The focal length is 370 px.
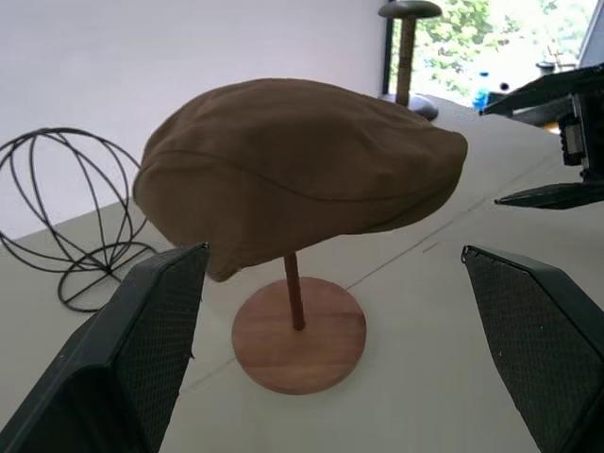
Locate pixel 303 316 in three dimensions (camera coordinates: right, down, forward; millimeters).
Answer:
(1, 93, 391)

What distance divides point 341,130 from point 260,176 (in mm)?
56

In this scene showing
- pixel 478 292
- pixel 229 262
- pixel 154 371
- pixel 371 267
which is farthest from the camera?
pixel 371 267

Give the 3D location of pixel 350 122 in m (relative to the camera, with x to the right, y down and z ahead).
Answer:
(0.029, -0.063, 0.220)

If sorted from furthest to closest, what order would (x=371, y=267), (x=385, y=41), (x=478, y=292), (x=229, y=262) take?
(x=385, y=41) → (x=371, y=267) → (x=229, y=262) → (x=478, y=292)

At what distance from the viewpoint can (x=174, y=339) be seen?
79 mm

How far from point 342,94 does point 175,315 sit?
21.1 centimetres

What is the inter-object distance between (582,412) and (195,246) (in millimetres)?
88

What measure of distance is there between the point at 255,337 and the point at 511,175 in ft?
1.621

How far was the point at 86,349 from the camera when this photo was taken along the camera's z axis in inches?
2.34

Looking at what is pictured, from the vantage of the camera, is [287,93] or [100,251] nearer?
[287,93]

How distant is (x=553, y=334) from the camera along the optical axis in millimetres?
68

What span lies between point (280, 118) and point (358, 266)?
0.935ft

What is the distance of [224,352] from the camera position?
1.225ft

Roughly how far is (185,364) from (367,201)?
0.491 ft

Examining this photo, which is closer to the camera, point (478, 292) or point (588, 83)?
point (478, 292)

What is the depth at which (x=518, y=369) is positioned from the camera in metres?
0.080

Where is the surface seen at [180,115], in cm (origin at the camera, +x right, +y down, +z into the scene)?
(-8.0, -7.4, 24.3)

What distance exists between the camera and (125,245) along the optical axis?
1.680 feet

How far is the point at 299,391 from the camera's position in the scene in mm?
332

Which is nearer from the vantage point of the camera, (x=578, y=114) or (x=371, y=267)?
(x=578, y=114)

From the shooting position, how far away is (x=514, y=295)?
0.081 meters

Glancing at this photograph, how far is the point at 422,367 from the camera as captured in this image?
13.65 inches
